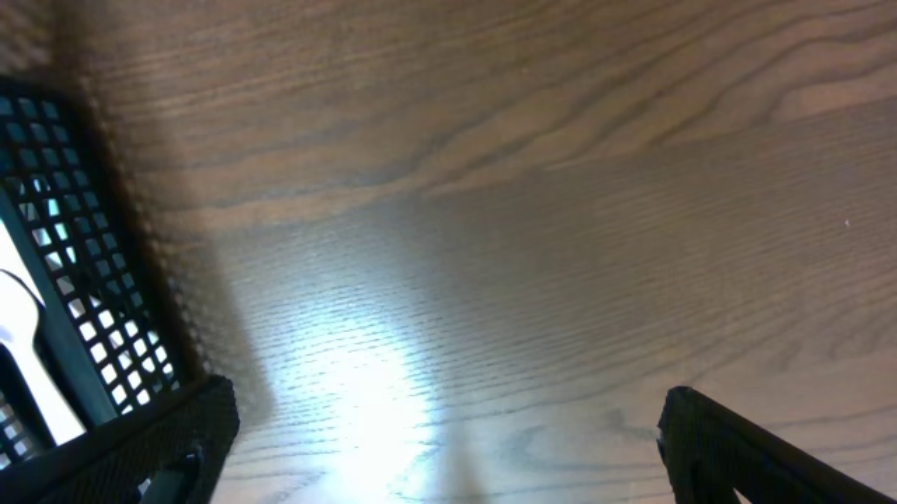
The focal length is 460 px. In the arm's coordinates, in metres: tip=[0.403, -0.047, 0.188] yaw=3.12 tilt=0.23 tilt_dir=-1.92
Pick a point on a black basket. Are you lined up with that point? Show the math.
Black basket: at (110, 352)
Going straight down, the gripper lands at: (422, 239)
Gap right in the image ≈ -0.167 m
Gap up in the image ≈ -0.051 m
Image right, in the arm's axes = (cos(yaw), sin(yaw)) = (cos(3.12), sin(3.12)) = (-1.000, 0.022)
Image up, in the arm's axes = (-sin(yaw), cos(yaw)) = (-0.022, -1.000)
Move = gap right × image right + gap up × image up = -0.167 × (-1.000, 0.022) + (-0.051) × (-0.022, -1.000) = (0.168, 0.047) m
New position = tip + move = (0.403, -0.047) + (0.168, 0.047) = (0.571, 0.000) m
Length of the move = √(0.168² + 0.047²) = 0.174 m
Lined up (within 0.02 m)? 0.174 ≥ 0.02, so no
